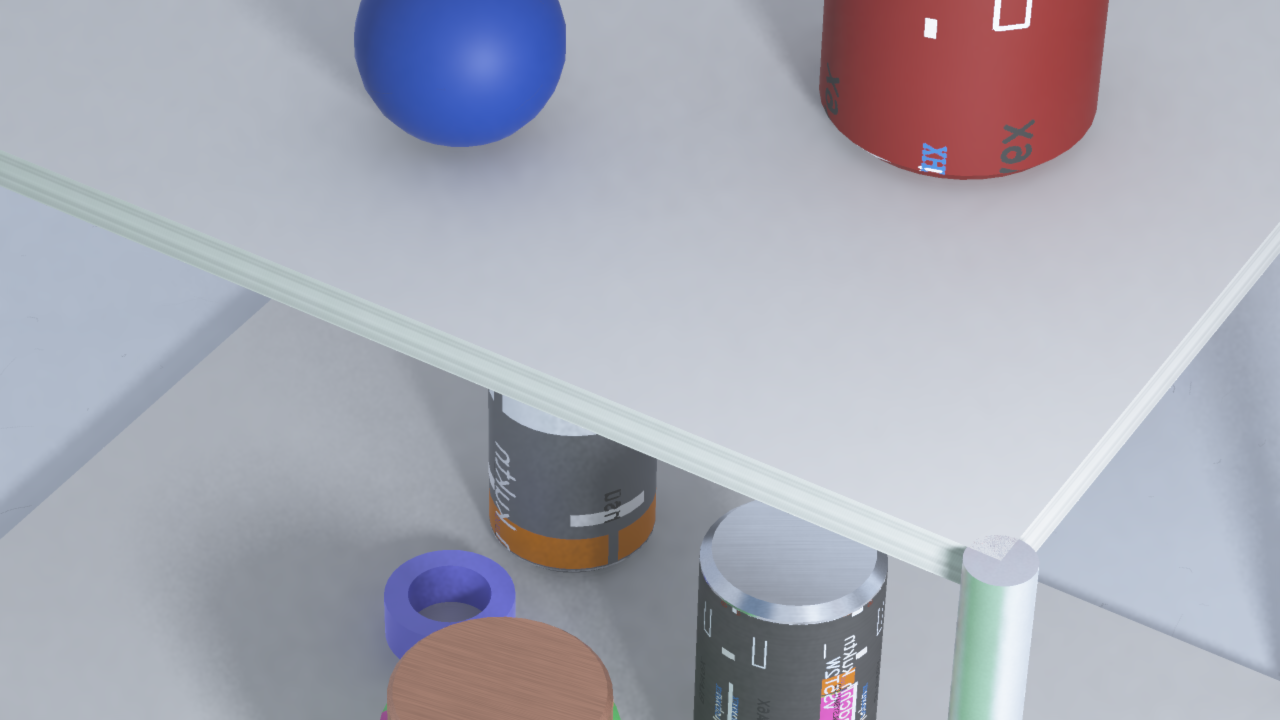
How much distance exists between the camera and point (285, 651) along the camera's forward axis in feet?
4.969

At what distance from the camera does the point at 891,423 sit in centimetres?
115.2

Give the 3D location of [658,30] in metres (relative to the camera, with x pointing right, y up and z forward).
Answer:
(0.006, 0.109, 1.306)

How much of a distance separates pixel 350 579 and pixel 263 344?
5.97 inches

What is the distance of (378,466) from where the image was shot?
1.599 meters

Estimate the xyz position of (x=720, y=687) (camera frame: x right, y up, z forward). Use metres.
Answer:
(0.028, -0.115, 1.394)

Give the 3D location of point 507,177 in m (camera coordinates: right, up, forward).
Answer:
(-0.042, 0.057, 1.241)

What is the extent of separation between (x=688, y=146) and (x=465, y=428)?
1.263ft

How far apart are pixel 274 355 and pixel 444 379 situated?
73 mm

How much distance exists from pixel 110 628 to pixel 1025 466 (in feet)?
1.647

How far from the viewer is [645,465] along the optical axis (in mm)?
1533

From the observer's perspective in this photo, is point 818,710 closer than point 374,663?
Yes

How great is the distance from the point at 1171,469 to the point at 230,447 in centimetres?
38.6

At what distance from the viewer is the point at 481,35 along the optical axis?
1.208 meters

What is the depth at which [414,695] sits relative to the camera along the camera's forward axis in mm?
1349

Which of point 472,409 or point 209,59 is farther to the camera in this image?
point 472,409

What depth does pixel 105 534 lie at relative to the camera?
5.133ft

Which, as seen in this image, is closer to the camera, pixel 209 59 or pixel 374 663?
pixel 209 59

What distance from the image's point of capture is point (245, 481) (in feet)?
5.219

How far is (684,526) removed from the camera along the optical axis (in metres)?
1.574

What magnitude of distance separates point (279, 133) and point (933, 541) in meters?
0.272

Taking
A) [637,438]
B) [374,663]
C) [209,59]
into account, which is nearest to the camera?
[637,438]

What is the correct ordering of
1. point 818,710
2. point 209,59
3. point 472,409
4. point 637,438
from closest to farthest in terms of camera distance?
point 637,438
point 209,59
point 818,710
point 472,409
